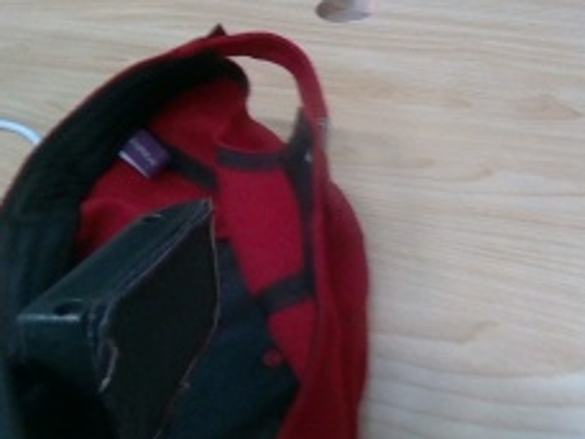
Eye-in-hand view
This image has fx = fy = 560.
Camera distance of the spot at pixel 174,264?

Close to 8.3 centimetres.

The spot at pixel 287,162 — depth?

The depth is 24.6 centimetres.

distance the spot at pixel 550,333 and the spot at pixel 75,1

roughly 48.6 centimetres

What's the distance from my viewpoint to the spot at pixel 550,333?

22.8 centimetres or so.

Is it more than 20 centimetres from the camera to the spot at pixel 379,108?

yes

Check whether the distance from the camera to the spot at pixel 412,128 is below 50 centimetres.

yes

